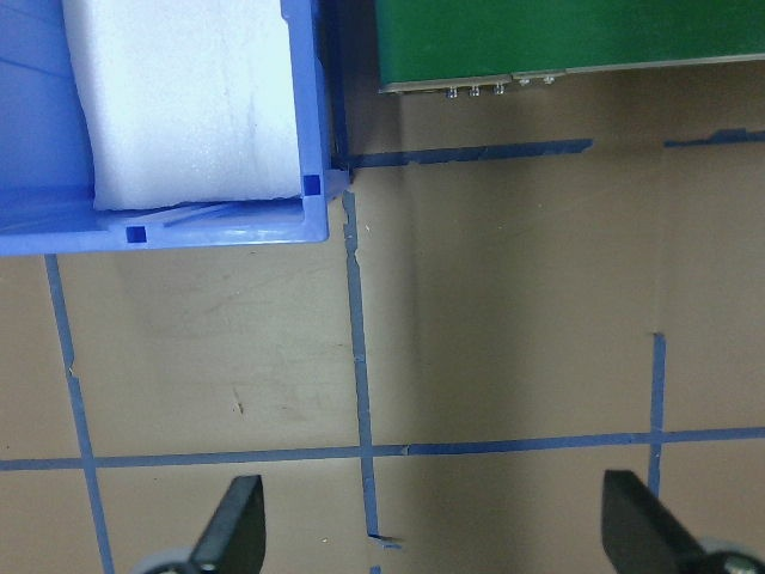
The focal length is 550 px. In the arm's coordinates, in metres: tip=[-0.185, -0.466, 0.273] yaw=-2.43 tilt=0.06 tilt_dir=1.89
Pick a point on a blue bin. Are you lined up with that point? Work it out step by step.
Blue bin: at (49, 215)
Where the gripper would land: (411, 301)
Error right in the image ≈ -0.233 m
Error up in the image ≈ 0.076 m
Image right, in the arm's axes = (cos(yaw), sin(yaw)) = (cos(-2.43), sin(-2.43)) = (-0.757, -0.653)
Image up, in the arm's axes = (-sin(yaw), cos(yaw)) = (0.653, -0.757)
Move = error right · image right + error up · image up = -0.233 · (-0.757, -0.653) + 0.076 · (0.653, -0.757) = (0.226, 0.095) m
Goal = tip + move = (-0.185, -0.466) + (0.226, 0.095) = (0.041, -0.371) m
Distance to move = √(0.226² + 0.095²) = 0.245 m
Lined up (within 0.02 m)? 0.245 ≥ 0.02, so no
